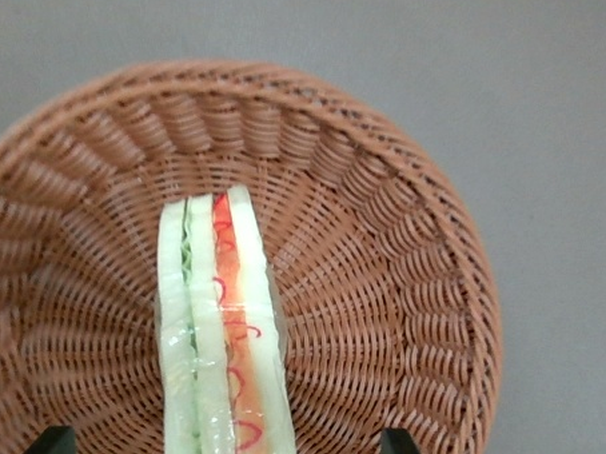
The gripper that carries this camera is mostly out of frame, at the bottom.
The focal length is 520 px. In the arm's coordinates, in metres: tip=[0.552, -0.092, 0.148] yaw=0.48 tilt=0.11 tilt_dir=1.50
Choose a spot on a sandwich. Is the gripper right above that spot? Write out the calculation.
Sandwich: pixel (220, 363)
Going straight down, the gripper lands at: (233, 402)
Gap right in the image: about -0.005 m
Gap up in the image: about 0.013 m
Image right, in the arm's axes = (cos(yaw), sin(yaw)) = (cos(0.48), sin(0.48)) = (0.887, 0.462)
Image up, in the arm's axes = (-sin(yaw), cos(yaw)) = (-0.462, 0.887)
Move = gap right * image right + gap up * image up = -0.005 * (0.887, 0.462) + 0.013 * (-0.462, 0.887) = (-0.010, 0.009) m
New position = tip + move = (0.552, -0.092) + (-0.010, 0.009) = (0.542, -0.083) m
Length of the move = sqrt((-0.010)^2 + 0.009^2) = 0.013 m
Lined up (within 0.02 m)? 0.013 < 0.02, so yes
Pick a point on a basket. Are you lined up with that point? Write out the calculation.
Basket: pixel (401, 250)
Going straight down, the gripper lands at: (233, 402)
Gap right in the image: about 0.092 m
Gap up in the image: about 0.054 m
Image right, in the arm's axes = (cos(yaw), sin(yaw)) = (cos(0.48), sin(0.48)) = (0.887, 0.462)
Image up, in the arm's axes = (-sin(yaw), cos(yaw)) = (-0.462, 0.887)
Move = gap right * image right + gap up * image up = 0.092 * (0.887, 0.462) + 0.054 * (-0.462, 0.887) = (0.057, 0.090) m
New position = tip + move = (0.552, -0.092) + (0.057, 0.090) = (0.609, -0.002) m
Length of the move = sqrt(0.057^2 + 0.090^2) = 0.107 m
Lined up (within 0.02 m)? 0.107 >= 0.02, so no
